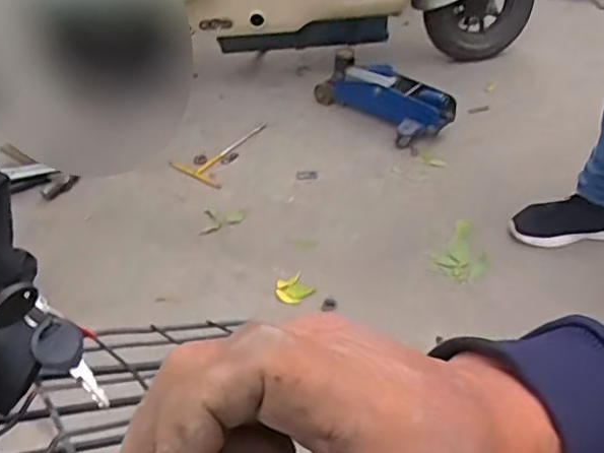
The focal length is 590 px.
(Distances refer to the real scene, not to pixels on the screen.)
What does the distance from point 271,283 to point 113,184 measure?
0.519 meters

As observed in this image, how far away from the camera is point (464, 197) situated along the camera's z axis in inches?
55.92

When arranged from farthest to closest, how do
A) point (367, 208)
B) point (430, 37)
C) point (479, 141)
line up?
point (430, 37) → point (479, 141) → point (367, 208)

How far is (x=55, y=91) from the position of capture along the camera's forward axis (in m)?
1.571

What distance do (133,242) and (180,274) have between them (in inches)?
6.51

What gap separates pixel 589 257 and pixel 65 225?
1.136 metres

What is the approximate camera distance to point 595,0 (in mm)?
2227

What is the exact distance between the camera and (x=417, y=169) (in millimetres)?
1471

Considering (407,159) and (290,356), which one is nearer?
(290,356)

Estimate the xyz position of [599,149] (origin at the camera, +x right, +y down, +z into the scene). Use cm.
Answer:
(57.5, -14.8, 115.7)

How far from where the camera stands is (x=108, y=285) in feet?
3.859

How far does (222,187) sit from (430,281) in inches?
21.19

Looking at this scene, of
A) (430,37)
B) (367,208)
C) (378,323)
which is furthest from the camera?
(430,37)

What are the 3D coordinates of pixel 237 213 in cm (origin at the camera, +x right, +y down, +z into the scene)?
(-14.8, -2.9, 134.8)

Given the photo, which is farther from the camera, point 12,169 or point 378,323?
point 12,169

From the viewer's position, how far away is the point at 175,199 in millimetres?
1411

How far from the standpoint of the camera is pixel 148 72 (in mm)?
1550

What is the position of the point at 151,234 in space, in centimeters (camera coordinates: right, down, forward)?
(-34.0, 1.7, 133.6)

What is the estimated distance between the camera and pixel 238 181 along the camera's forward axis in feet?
4.692

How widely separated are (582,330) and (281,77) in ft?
4.829

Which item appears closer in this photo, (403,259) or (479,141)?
(403,259)

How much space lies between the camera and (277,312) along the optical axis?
116.3cm

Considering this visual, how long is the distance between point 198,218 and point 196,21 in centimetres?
56.6
